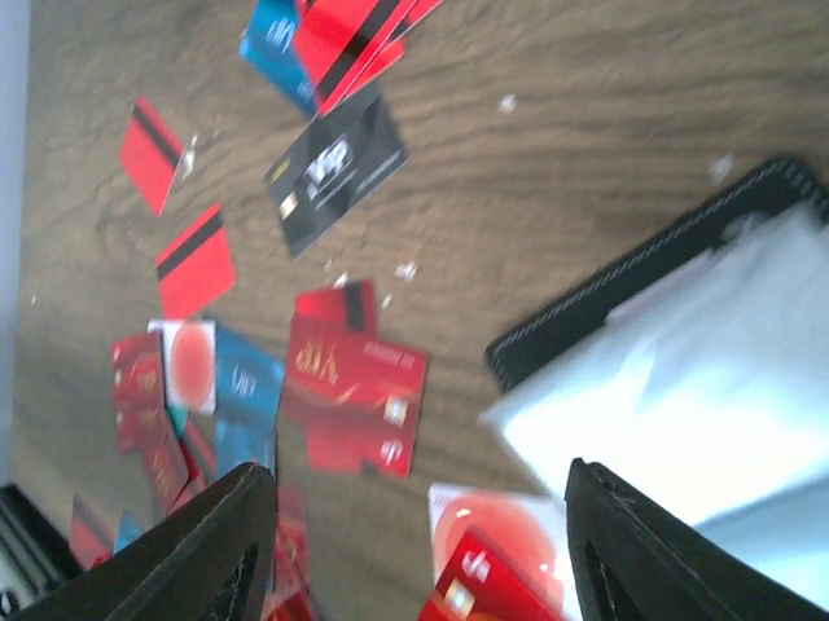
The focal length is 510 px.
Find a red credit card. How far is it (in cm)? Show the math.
Location: (352, 384)
Endpoints: (341, 452), (361, 333)
Apparent size = √((361 − 341)² + (452 − 333)²) = 121 px
True size ≈ 5.7 cm
Depth = focal length × true size / apparent size = 510 × 5.7 / 121 = 24.0 cm
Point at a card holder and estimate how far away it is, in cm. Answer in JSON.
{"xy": [781, 181], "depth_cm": 13.2}
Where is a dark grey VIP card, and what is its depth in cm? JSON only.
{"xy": [350, 149], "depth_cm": 23.2}
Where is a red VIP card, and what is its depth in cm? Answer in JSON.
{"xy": [150, 152], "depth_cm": 35.5}
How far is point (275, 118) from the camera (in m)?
0.27
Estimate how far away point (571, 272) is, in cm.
16.8
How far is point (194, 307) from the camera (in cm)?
31.6
